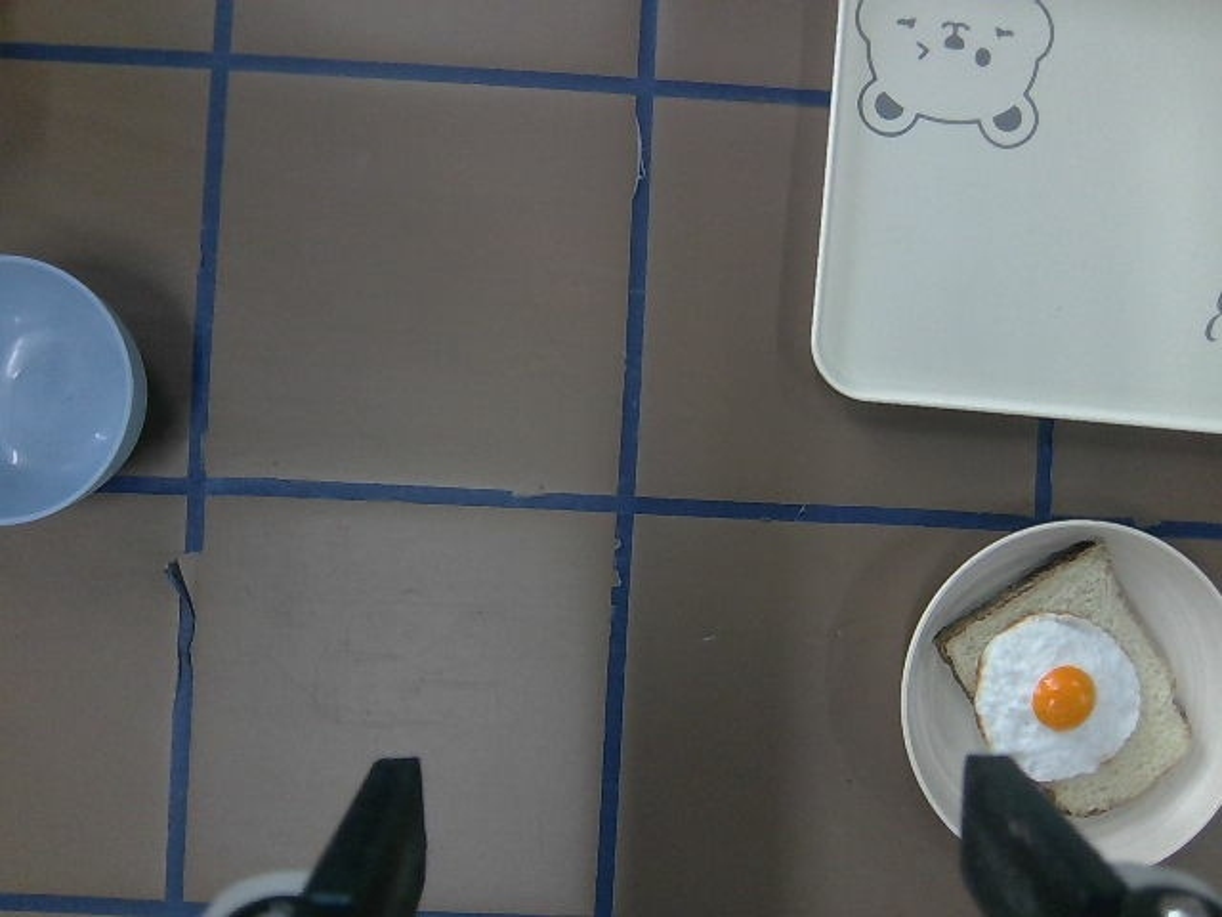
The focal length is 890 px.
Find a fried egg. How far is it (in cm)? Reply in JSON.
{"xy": [1058, 688], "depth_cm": 47.4}
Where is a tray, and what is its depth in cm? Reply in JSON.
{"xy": [1020, 237], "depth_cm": 50.8}
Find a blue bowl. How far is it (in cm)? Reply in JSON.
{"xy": [73, 390], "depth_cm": 48.3}
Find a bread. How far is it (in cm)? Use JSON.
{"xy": [1075, 583], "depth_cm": 48.8}
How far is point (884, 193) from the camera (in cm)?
50.5
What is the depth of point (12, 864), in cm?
48.8
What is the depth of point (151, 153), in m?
0.494
